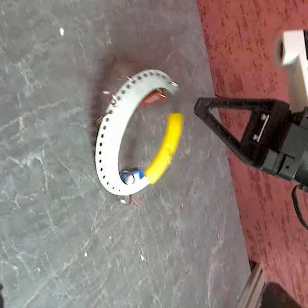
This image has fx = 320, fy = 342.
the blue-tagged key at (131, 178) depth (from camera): 354 millimetres.
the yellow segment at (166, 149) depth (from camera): 371 millimetres.
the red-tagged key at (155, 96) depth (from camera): 372 millimetres.
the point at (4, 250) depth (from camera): 227 millimetres.
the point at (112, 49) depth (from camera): 376 millimetres.
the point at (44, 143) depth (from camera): 270 millimetres.
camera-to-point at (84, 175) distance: 308 millimetres.
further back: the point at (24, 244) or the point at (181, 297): The point at (181, 297).
